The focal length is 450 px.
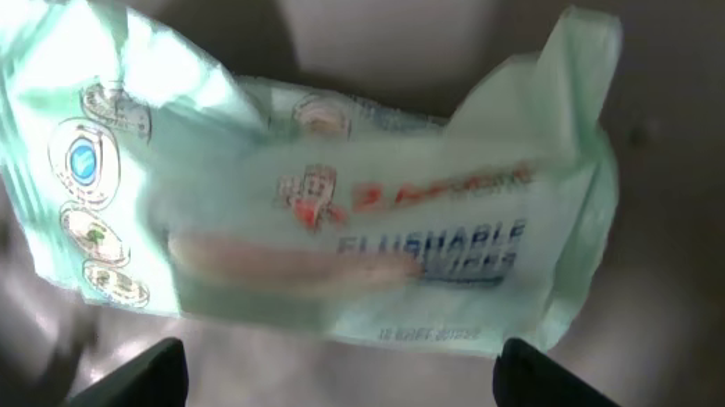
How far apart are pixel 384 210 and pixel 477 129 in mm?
23

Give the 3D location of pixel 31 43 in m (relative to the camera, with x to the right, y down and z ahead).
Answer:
(-0.053, -0.026, 0.069)

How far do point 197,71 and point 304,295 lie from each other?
45 mm

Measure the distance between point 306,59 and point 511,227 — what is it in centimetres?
5.8

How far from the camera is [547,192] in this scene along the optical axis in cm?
7.7

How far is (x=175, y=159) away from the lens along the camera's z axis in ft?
0.261

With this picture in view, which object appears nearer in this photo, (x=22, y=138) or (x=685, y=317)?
(x=22, y=138)

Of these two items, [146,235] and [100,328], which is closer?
[146,235]

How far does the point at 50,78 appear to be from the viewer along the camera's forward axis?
7.2 cm

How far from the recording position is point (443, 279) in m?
0.084

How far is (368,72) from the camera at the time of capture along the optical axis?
0.104 meters

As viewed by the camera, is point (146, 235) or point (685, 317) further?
point (685, 317)

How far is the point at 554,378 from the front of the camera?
7.5 centimetres

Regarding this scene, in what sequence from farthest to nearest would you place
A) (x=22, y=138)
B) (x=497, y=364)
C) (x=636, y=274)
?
(x=636, y=274)
(x=497, y=364)
(x=22, y=138)

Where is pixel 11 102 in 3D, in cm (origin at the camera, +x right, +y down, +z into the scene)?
(-5.8, -1.7, 7.2)

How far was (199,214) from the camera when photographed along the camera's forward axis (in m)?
0.080

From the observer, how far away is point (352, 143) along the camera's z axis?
8.7 centimetres

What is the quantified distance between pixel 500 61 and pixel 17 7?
9.4 centimetres

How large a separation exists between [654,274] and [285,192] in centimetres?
10.0

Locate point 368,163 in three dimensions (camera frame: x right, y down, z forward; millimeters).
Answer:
(1, -7, 83)

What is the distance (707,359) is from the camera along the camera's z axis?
0.128m

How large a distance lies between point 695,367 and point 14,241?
0.616 ft

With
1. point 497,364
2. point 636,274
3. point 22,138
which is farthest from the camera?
point 636,274
